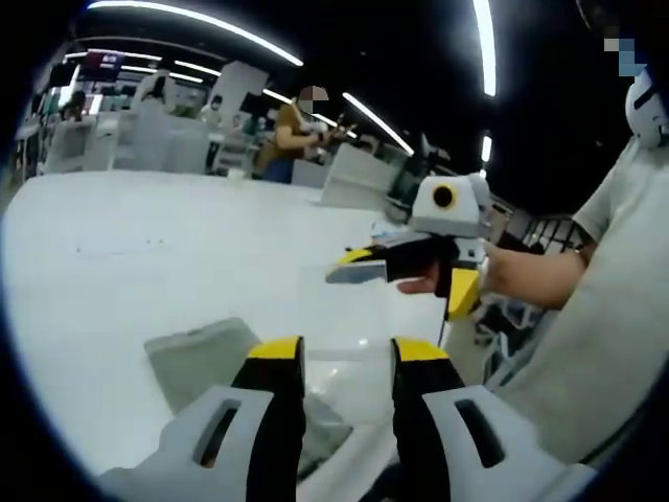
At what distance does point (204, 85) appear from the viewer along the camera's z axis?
123.52 inches

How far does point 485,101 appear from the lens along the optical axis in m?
2.41

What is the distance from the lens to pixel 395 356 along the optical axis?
0.09 meters

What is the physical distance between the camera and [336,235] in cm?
89.1

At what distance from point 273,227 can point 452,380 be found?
2.371 feet

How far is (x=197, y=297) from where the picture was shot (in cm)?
32.5

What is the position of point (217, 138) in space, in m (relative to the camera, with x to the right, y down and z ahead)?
(-1.628, -1.347, 2.301)

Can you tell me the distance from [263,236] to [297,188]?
827mm

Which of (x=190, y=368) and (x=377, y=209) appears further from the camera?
(x=377, y=209)

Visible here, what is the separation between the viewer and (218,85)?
10.533 feet

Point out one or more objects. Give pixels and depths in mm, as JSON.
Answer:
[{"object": "wide white desk", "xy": [157, 241], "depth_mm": 379}]

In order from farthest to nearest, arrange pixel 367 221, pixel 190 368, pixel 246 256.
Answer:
pixel 367 221, pixel 246 256, pixel 190 368

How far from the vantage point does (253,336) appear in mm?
289

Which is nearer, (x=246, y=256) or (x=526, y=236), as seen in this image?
(x=246, y=256)

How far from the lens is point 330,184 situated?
117.2 centimetres

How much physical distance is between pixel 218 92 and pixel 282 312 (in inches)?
198.31

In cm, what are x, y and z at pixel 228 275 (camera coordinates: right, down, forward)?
(-24.2, 6.8, 41.8)

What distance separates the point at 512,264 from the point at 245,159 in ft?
10.41
